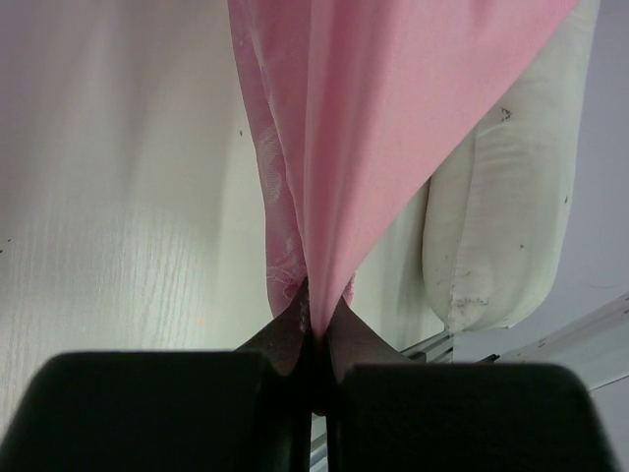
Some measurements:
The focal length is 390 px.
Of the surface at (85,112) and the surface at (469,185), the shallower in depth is the surface at (85,112).
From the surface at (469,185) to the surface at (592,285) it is 35 cm.
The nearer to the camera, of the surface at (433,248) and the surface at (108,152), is the surface at (108,152).
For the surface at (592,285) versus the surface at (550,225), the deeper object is the surface at (592,285).
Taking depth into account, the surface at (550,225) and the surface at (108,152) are 52 cm apart.
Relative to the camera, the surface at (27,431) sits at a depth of 3 cm.
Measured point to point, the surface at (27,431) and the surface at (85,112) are 18 cm apart.
